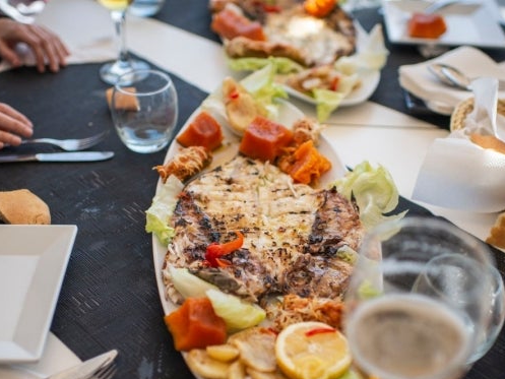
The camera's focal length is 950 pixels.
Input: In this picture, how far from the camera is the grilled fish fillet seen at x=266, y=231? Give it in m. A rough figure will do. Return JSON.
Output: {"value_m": 1.1}
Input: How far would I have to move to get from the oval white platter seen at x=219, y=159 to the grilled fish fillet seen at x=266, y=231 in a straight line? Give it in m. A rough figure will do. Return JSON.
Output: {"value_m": 0.2}
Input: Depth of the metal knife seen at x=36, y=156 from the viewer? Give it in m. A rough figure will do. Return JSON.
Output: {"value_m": 1.2}
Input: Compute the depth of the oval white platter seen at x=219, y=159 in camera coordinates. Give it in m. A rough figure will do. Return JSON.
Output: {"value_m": 1.2}
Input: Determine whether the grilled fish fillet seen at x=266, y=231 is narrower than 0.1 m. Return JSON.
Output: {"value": false}
